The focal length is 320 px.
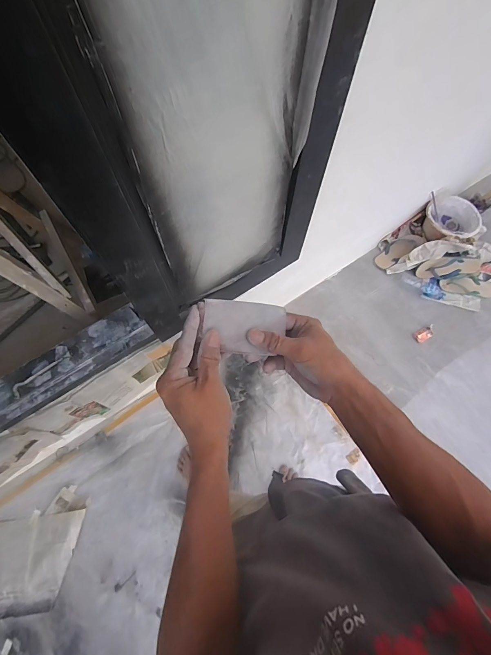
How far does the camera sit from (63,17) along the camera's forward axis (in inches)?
11.65

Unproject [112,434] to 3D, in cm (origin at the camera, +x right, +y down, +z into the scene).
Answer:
(-55.7, 44.8, 133.2)

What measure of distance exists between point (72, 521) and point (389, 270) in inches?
68.19

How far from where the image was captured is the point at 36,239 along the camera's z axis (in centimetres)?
152.6

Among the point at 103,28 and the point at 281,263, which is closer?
the point at 103,28

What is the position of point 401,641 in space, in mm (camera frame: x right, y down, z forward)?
(102, 206, 209)

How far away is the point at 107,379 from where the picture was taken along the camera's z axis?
1.059m

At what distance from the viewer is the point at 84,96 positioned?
358 millimetres

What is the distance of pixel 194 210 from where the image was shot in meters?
0.624

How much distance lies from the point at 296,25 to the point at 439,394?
4.780 ft

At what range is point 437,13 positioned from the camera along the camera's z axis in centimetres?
147.8

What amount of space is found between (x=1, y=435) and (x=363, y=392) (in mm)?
1072

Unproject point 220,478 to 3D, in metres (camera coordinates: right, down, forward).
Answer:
(-0.025, 0.150, 0.315)

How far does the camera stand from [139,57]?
14.14 inches

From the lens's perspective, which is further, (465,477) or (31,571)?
(31,571)

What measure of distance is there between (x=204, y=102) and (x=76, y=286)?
965 millimetres

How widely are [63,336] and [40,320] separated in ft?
0.434

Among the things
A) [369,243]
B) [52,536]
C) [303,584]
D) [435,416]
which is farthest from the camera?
[369,243]

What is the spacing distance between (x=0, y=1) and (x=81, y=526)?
1419 mm

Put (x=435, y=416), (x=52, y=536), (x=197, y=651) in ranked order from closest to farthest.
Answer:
1. (x=197, y=651)
2. (x=52, y=536)
3. (x=435, y=416)

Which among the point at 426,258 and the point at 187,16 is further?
the point at 426,258

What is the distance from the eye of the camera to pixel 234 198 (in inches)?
26.34

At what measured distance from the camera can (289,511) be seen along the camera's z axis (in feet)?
1.404
